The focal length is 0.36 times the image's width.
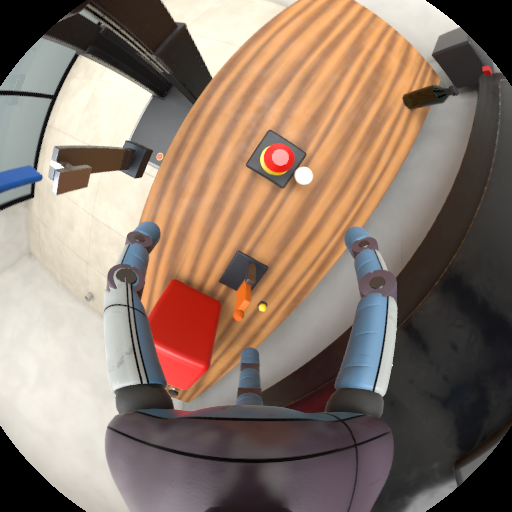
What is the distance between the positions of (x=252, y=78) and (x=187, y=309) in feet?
2.224

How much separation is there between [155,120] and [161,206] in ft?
2.513

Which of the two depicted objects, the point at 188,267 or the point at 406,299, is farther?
the point at 188,267

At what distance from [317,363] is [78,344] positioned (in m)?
2.529

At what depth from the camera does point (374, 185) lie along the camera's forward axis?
45.8 cm

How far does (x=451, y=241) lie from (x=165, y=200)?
691 millimetres

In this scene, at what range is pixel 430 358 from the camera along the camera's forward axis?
0.152 meters

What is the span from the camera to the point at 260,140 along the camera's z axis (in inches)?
16.35

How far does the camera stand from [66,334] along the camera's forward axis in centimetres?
122.3

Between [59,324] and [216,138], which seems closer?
[216,138]

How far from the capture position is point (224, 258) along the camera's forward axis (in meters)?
0.559

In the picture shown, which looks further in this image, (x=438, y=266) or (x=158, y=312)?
(x=158, y=312)

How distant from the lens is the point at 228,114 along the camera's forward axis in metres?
0.381

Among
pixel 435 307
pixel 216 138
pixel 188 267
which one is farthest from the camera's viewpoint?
pixel 188 267

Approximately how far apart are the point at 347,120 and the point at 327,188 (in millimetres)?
221

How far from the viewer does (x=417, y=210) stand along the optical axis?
40.1cm

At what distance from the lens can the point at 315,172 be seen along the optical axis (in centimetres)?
45.1

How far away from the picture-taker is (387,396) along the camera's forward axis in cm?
17.8

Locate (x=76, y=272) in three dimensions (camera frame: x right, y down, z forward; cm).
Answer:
(-218.7, 20.1, 149.2)

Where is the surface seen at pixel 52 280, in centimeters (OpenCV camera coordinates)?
(-294.7, 35.5, 148.2)

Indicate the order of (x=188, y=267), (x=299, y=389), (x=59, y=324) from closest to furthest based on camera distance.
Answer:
(x=299, y=389)
(x=188, y=267)
(x=59, y=324)

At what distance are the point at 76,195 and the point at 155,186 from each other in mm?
1646

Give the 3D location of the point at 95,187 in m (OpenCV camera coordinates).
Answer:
(-1.418, -0.605, 1.119)
